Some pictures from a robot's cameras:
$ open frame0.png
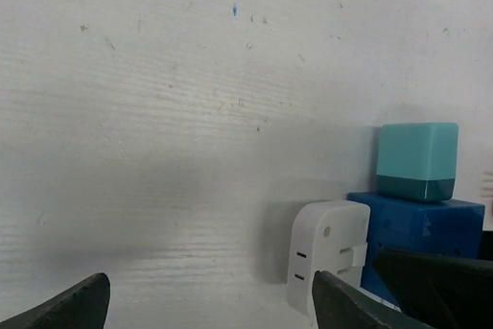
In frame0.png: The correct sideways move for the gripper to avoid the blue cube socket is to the left.
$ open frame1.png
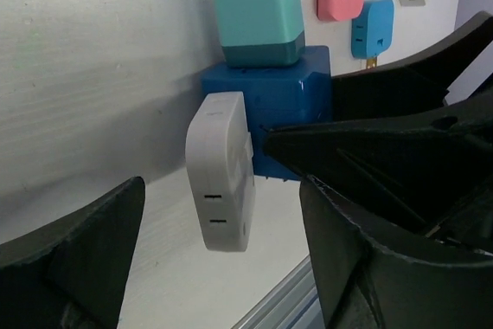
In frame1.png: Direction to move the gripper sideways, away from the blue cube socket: left.
